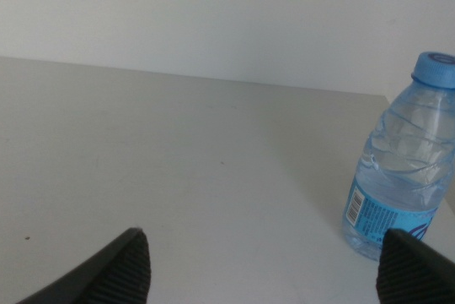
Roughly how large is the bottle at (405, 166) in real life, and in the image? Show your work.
Real span ≈ 16.5 cm
Edge pixels: (371, 258), (448, 55)
Span in the image = √((448 - 371)² + (258 - 55)²) = 217 px
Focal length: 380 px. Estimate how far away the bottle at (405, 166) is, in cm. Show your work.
Distance from the camera = focal length × real span / span in the image = 380 × 16.5 / 217 = 28.9 cm
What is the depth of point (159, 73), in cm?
57.9
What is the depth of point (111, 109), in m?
0.476
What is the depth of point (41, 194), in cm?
34.1
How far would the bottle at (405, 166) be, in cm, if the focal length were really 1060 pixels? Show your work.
Distance from the camera = focal length × real span / span in the image = 1060 × 16.5 / 217 = 80.6 cm
